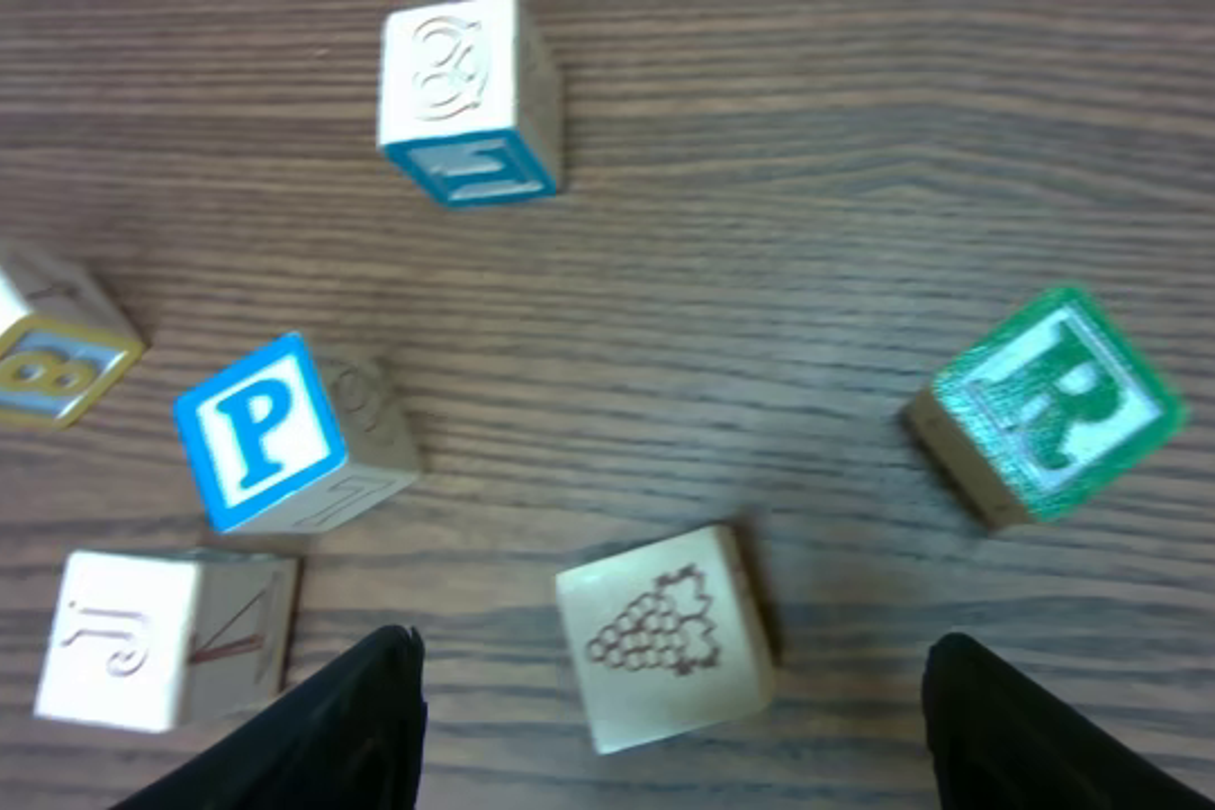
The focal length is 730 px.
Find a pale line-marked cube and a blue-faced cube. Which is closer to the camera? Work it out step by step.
Pale line-marked cube: at (658, 604), depth ≈ 12.0 cm
Blue-faced cube: at (471, 120), depth ≈ 14.1 cm
Compare the depths: 12.0 < 14.1
Answer: pale line-marked cube
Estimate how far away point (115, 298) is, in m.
0.184
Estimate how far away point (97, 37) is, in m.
0.201
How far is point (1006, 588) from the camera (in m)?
0.139
